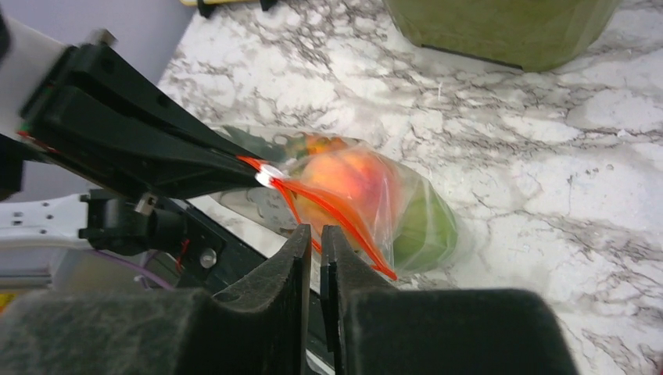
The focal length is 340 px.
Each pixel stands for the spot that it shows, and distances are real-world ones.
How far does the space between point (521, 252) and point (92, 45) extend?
1.293 feet

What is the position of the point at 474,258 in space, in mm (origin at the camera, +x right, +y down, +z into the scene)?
(153, 75, 368)

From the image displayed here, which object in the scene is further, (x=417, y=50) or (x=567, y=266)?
(x=417, y=50)

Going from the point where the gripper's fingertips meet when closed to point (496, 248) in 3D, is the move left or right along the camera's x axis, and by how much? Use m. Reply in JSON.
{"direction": "right", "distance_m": 0.181}

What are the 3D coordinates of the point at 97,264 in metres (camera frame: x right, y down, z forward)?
(-0.439, 0.138, 0.621)

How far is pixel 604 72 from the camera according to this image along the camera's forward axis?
1.167 ft

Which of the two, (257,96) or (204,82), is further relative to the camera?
(204,82)

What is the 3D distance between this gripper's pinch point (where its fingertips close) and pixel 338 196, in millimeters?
55

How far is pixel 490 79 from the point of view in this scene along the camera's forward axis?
40.4 cm

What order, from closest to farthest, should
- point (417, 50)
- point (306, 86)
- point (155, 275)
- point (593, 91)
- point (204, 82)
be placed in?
1. point (593, 91)
2. point (417, 50)
3. point (306, 86)
4. point (155, 275)
5. point (204, 82)

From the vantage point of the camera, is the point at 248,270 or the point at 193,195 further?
the point at 248,270

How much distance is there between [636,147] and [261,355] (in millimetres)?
421

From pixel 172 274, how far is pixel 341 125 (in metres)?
0.356

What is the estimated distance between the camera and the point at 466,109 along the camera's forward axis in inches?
16.04

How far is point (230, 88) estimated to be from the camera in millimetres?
582

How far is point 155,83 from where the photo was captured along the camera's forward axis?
2.311ft

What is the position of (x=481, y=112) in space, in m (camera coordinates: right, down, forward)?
(0.174, -0.092, 0.400)

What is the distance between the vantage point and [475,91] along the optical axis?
0.408 meters

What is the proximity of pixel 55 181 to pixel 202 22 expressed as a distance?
0.414 metres

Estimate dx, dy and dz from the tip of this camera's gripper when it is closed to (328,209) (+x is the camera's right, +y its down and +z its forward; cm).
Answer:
(0.4, -0.7, 5.1)

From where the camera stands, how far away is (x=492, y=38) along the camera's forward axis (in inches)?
13.62

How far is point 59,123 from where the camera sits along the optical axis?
0.539 ft

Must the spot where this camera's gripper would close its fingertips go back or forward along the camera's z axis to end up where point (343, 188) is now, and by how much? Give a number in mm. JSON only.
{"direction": "forward", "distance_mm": 57}

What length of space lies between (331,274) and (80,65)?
179mm

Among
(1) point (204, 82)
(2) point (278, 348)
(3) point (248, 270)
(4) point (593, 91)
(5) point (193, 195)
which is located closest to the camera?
(2) point (278, 348)

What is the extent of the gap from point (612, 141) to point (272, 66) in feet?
1.524

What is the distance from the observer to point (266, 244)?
48.1 centimetres
